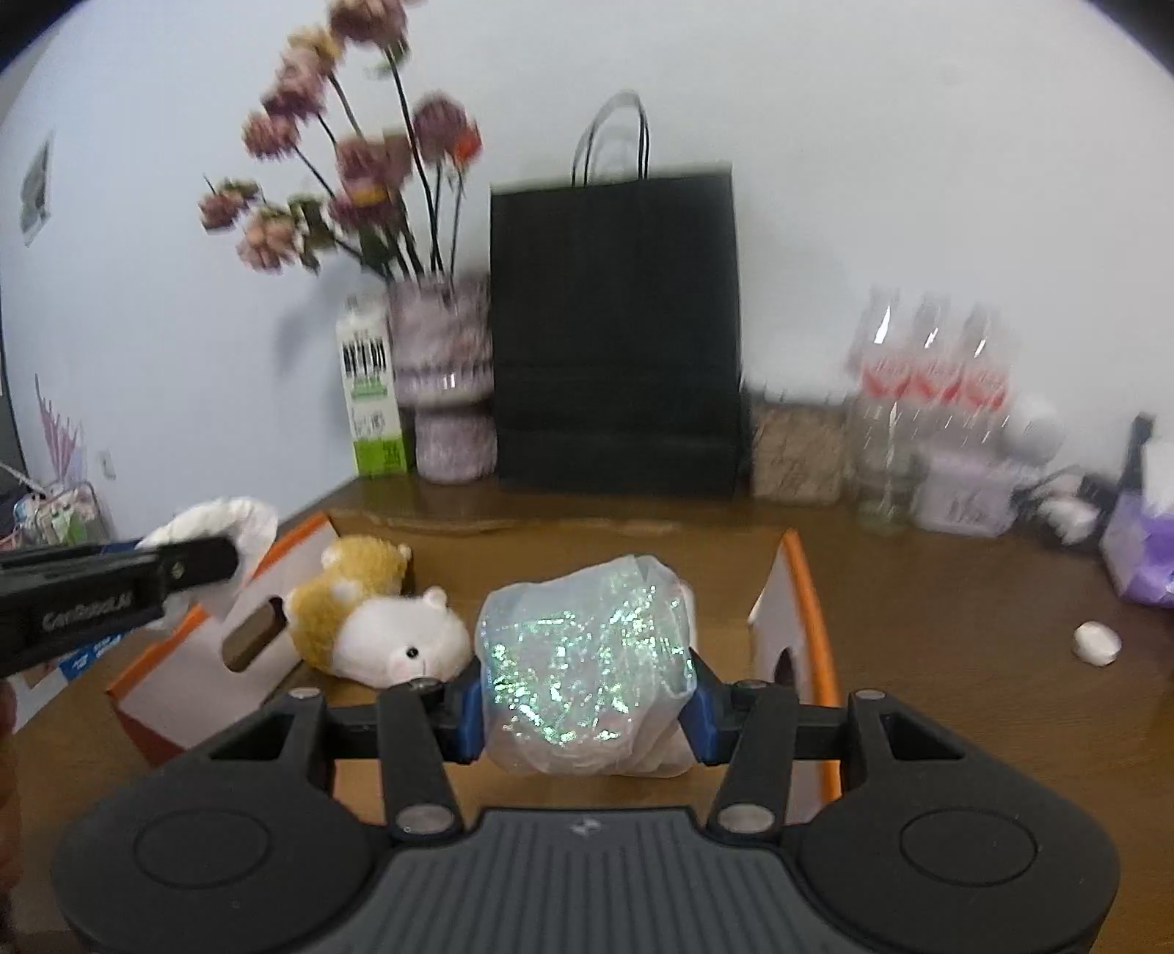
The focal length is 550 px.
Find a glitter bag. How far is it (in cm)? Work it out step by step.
Position in the image: (588, 677)
Endpoints: (482, 665), (692, 665)
Span in the image = 692 - 482 = 210 px
True span: about 4.7 cm
Distance = focal length * true span / span in the image = 550 * 4.7 / 210 = 12.3 cm
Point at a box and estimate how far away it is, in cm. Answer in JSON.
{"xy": [739, 571], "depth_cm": 33.5}
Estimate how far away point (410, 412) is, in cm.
66.3
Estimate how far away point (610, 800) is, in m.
0.211
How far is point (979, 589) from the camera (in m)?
0.362
